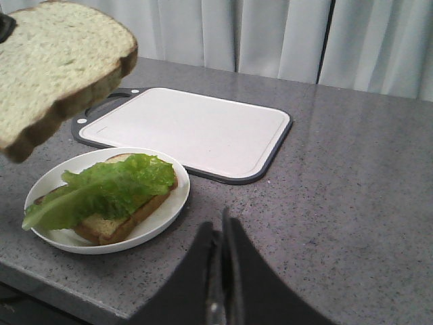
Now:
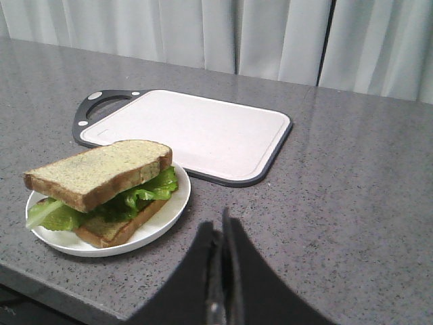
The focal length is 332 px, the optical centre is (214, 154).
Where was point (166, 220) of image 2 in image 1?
[165, 217]
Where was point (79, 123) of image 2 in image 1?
[78, 121]
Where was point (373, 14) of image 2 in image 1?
[373, 12]
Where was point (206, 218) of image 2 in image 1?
[205, 215]
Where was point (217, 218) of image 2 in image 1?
[217, 215]
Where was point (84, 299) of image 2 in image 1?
[83, 296]
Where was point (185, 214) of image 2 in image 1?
[185, 211]
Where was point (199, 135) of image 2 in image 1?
[198, 133]
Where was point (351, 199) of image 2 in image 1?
[351, 196]
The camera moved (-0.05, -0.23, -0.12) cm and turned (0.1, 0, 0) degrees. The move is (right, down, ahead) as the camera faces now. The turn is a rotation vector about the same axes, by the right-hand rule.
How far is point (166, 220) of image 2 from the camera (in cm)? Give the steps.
In image 1: (165, 217)
Lens distortion: small
With the camera's turn undone = (165, 217) rotated by (-0.1, 0, 0) degrees = (165, 218)
Shift in y = 218 - 220 = -2 px, too small to triangulate
Estimated depth ≈ 37.8 cm
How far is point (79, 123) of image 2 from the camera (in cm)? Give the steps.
In image 1: (78, 121)
Lens distortion: small
With the camera's turn undone = (78, 121) rotated by (-0.1, 0, 0) degrees = (78, 122)
Shift in x = 78 - 79 = -1 px, too small to triangulate
Estimated depth ≈ 57.2 cm
